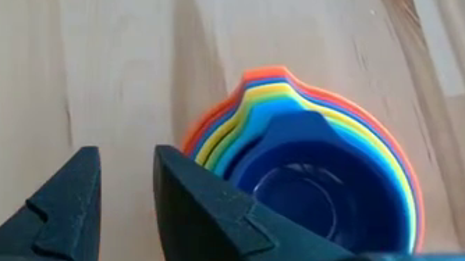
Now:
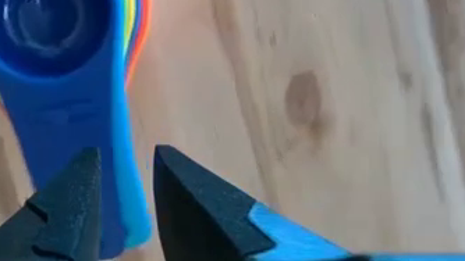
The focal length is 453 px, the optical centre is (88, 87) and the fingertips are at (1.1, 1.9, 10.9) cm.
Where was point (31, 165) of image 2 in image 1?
out of view
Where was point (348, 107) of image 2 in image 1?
out of view
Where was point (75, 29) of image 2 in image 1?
[333, 231]
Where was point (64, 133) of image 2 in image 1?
out of view
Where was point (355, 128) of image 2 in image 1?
out of view
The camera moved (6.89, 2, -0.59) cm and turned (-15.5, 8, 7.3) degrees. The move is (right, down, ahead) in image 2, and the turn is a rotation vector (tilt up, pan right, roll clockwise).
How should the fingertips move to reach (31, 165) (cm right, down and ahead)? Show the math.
Same point in image 1: out of view, so can't triangulate
Estimated depth ≈ 17.0 cm
Right of the camera = (x − centre x) × depth ÷ focal length = (31 − 88) × 17.0 ÷ 453 = -2.1 cm
Down from the camera = (y − centre y) × depth ÷ focal length = (165 − 87) × 17.0 ÷ 453 = 2.9 cm
From the fingertips = (right, down, depth) − fingertips = (-2.1, 2.9, 17.0) − (1.1, 1.9, 10.9) = (-3.2, 1.0, 6.1) cm
Would the fingertips close on that exact spot? no
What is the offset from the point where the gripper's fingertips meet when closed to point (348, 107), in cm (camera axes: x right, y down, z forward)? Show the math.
Same point in image 1: out of view, so can't triangulate
Estimated depth ≈ 22.3 cm
Right of the camera ≈ 13.0 cm
Down from the camera ≈ 1.0 cm
From the fingertips = (right, down, depth) − fingertips = (13.0, 1.0, 22.3) − (1.1, 1.9, 10.9) = (11.9, -0.9, 11.4) cm
Would the fingertips close on that exact spot? no
